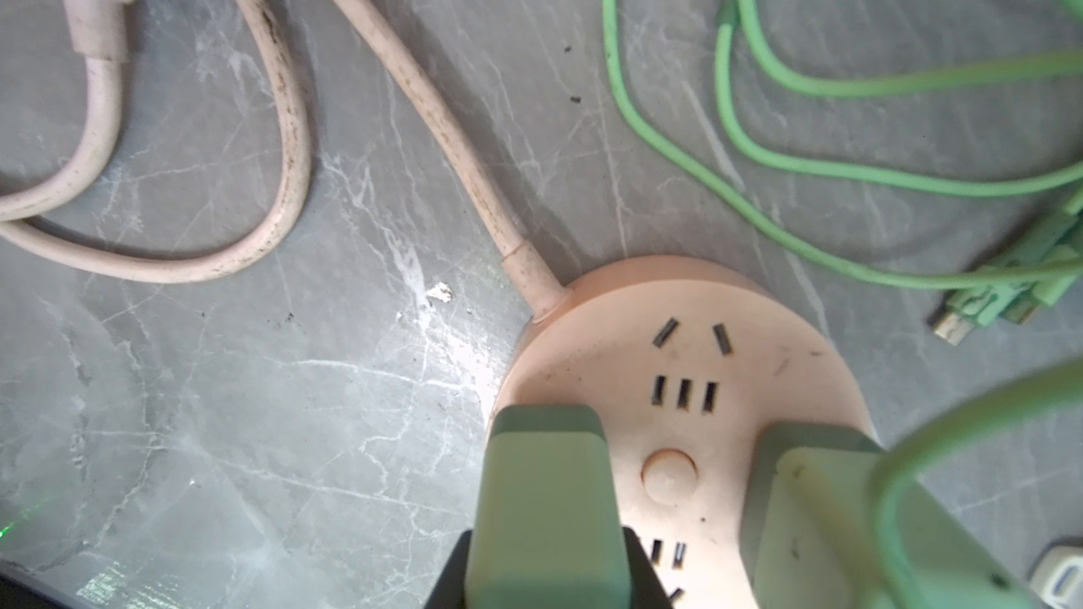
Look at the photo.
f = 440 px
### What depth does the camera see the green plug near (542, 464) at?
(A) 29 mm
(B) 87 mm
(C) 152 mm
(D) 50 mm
B

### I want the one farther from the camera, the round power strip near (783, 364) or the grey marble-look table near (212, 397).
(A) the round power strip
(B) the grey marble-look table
B

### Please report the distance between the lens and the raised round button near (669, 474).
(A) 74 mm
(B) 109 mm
B

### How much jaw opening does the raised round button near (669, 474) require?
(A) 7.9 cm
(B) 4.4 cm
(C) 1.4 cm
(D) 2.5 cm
C

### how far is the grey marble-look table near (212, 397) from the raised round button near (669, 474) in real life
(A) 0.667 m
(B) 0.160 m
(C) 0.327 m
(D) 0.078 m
B

